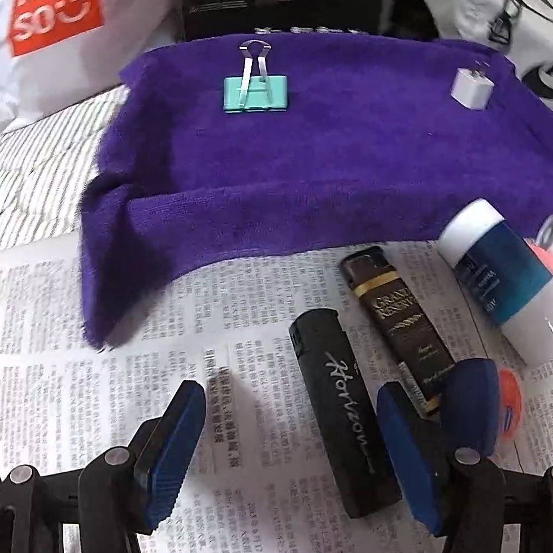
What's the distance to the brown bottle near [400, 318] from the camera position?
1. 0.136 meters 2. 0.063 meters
1
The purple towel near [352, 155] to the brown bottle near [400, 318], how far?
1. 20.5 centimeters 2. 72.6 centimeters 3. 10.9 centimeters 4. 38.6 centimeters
3
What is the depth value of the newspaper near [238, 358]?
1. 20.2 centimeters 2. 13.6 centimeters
2
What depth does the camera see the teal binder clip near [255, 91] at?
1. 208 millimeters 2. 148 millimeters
1
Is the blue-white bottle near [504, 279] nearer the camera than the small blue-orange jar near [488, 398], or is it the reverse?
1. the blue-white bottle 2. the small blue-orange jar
2
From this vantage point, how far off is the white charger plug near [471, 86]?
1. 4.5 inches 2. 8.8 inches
2
